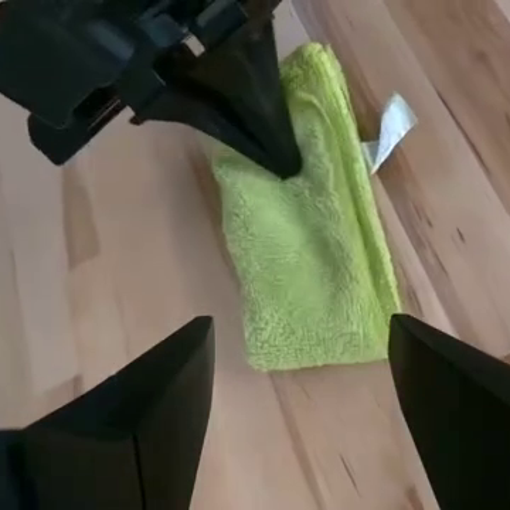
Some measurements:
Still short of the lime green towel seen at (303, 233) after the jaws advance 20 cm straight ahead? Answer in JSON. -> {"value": false}
